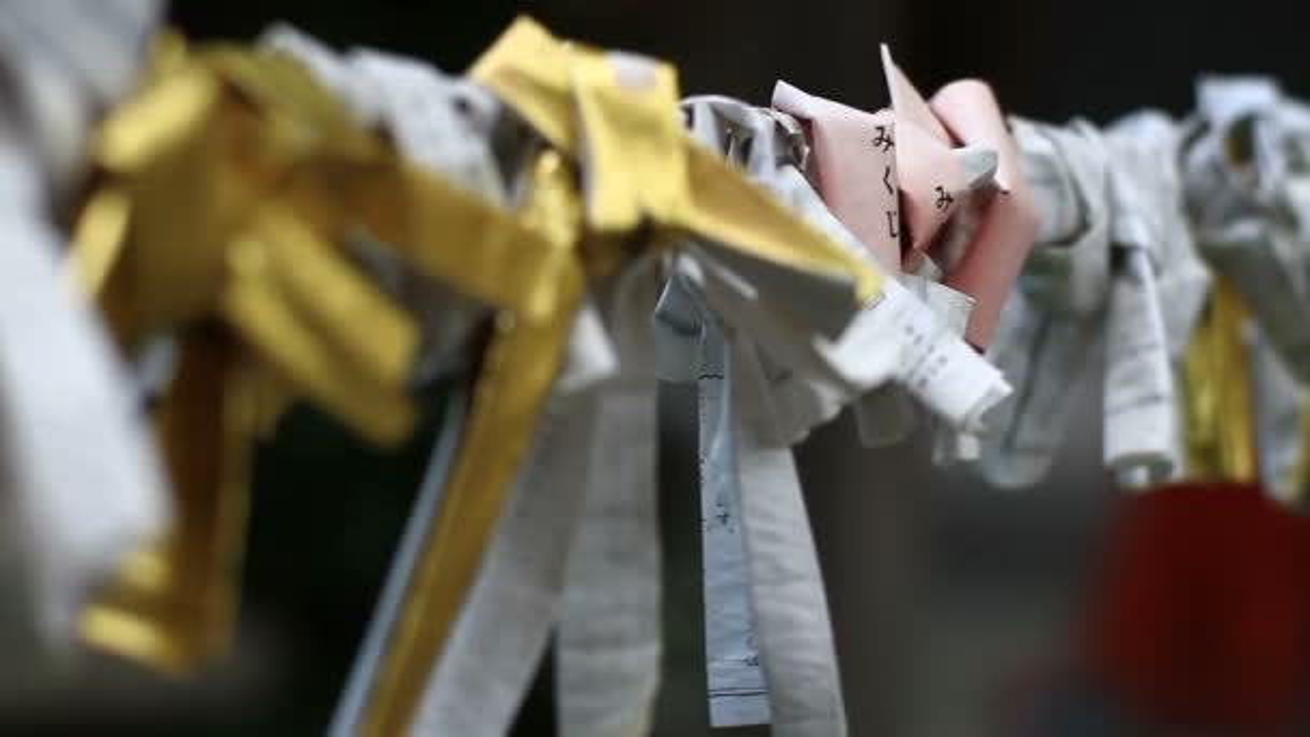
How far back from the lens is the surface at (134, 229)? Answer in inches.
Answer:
13.0 inches.
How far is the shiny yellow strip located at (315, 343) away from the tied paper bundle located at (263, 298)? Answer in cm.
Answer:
0.9 centimeters.
